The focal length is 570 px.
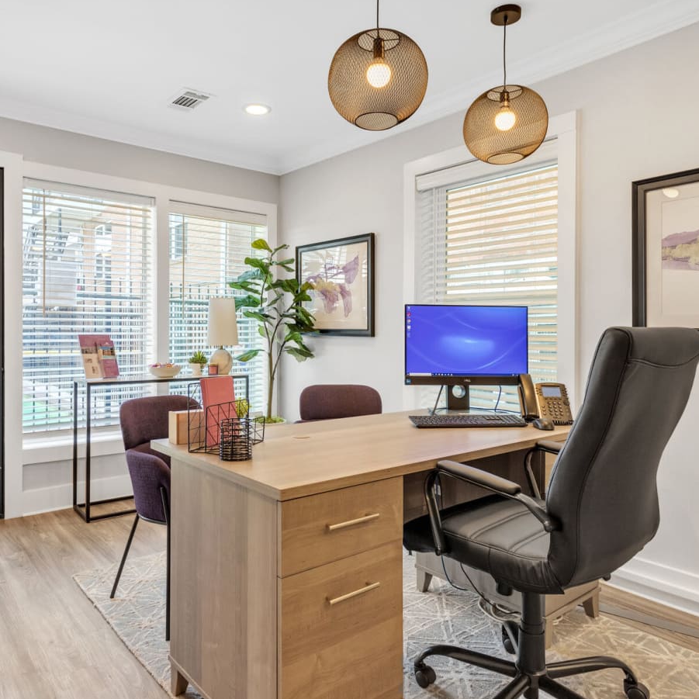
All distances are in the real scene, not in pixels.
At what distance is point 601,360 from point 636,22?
6.70 ft

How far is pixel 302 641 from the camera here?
4.58ft

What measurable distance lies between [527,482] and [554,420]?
32cm

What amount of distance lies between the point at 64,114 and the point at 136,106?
508 mm

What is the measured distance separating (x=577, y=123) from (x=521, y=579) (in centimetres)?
226

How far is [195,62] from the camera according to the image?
298 centimetres

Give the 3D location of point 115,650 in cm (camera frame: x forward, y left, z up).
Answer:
(213, 87, -112)

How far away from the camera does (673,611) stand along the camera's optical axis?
250 centimetres

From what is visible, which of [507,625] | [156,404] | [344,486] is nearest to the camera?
[344,486]

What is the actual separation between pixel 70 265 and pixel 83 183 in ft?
1.86

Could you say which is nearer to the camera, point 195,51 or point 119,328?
point 195,51

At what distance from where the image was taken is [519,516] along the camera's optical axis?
6.09 ft

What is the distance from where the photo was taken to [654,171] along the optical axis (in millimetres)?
2570

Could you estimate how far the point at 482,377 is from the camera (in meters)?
2.52

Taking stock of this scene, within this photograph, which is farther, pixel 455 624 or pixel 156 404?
pixel 156 404

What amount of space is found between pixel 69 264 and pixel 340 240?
1.89 metres

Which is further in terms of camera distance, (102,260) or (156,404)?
(102,260)

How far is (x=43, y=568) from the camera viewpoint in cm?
283

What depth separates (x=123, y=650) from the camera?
2.13 m

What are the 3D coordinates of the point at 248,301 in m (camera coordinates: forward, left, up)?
(4.35, 0.78, 0.37)

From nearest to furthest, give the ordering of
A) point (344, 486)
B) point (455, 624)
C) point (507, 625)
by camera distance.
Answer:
point (344, 486), point (507, 625), point (455, 624)

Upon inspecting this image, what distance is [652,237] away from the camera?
8.41 ft

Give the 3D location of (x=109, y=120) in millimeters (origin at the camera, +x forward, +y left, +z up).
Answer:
(3776, 1630, 1557)
